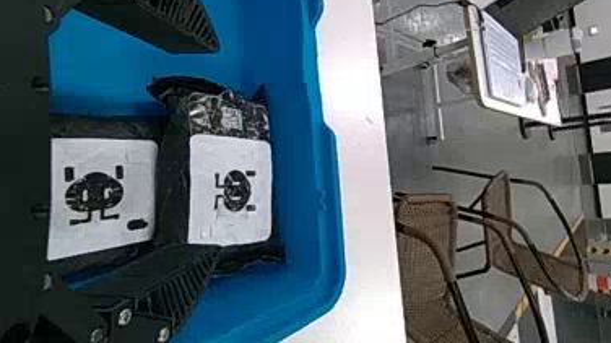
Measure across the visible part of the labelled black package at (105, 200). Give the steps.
Physical span ≈ 7.8 cm
Edges: (104, 265), (108, 119)
Span in pixels = sqrt((108 - 104)^2 + (265 - 119)^2) = 146 px
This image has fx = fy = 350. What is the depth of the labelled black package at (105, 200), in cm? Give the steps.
Depth = focal length * physical span / span in pixels = 350 * 7.8 / 146 = 18.7 cm
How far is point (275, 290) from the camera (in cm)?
22.5
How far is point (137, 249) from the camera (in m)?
0.198
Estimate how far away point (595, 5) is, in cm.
818.1
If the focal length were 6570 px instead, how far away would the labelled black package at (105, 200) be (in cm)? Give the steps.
Depth = focal length * physical span / span in pixels = 6570 * 7.8 / 146 = 351.0 cm
